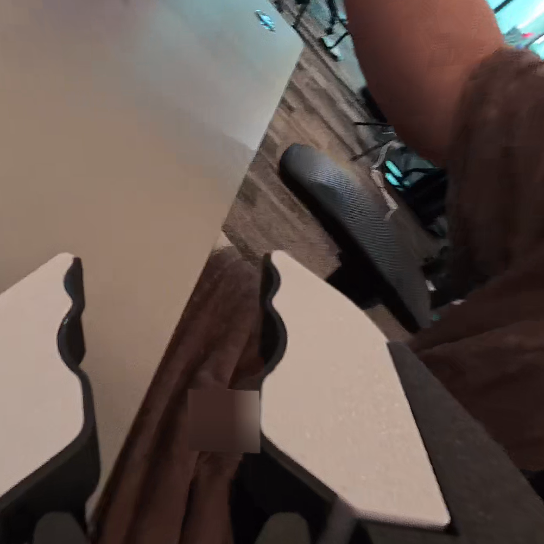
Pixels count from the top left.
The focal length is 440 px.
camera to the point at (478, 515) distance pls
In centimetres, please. 6.7 cm
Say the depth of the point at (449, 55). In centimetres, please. 37.4 cm
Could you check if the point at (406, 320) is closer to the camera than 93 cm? yes
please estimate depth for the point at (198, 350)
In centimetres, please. 27.2 cm
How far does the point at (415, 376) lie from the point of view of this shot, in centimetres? 9.0 cm
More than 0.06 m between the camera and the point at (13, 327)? yes
